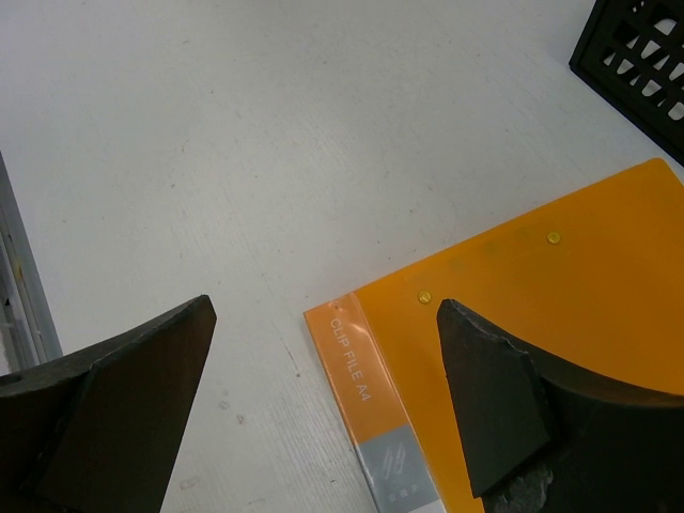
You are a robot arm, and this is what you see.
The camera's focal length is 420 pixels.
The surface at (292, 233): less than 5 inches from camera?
no

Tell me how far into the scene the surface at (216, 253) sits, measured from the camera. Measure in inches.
approx. 12.3 inches

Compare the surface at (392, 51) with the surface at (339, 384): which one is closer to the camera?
the surface at (339, 384)

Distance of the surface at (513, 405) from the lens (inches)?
approx. 3.4 inches

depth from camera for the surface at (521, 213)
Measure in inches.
approx. 10.8 inches

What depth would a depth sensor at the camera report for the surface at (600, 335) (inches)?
approx. 9.3 inches

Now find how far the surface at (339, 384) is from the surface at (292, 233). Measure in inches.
approx. 4.4 inches

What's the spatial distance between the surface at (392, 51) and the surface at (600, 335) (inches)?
approx. 9.9 inches

